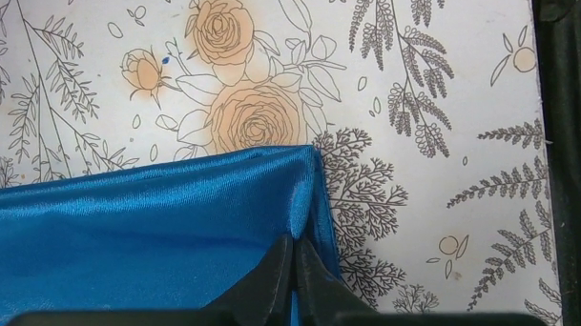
Left or right: where is the blue cloth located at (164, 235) relative to the jaws?
Left, no doubt.

